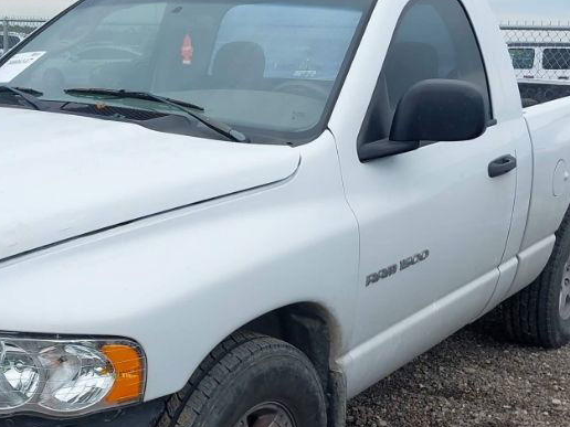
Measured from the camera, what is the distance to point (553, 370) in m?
5.36

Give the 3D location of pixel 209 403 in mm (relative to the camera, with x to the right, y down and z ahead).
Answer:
(-203, 512, 2614)

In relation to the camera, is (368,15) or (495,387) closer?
(368,15)

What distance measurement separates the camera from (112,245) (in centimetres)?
258

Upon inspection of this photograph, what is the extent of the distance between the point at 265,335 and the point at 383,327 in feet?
2.40

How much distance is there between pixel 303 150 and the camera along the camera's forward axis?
3.20 metres

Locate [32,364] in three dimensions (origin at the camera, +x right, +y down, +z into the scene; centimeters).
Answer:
(-60, 36, 230)

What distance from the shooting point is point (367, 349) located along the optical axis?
3.49 metres

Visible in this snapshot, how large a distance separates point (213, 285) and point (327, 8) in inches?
61.1

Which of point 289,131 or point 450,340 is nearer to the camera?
point 289,131

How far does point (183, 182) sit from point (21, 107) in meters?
1.21

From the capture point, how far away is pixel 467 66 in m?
4.42

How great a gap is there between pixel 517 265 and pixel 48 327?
294 centimetres

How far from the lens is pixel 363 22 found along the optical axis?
3701 millimetres

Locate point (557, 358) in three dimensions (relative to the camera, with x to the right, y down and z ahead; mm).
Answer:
(1497, 804, 5558)

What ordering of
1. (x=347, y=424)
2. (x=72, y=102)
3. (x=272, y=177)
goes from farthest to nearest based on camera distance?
(x=347, y=424) > (x=72, y=102) > (x=272, y=177)

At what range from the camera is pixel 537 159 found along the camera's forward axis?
472 cm

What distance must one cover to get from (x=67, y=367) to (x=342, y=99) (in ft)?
4.98

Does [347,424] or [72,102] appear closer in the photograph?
[72,102]

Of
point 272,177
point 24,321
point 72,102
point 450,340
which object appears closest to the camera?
point 24,321

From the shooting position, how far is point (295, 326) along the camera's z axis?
3.23 m

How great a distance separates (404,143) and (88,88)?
47.9 inches

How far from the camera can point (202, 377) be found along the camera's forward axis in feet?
8.75
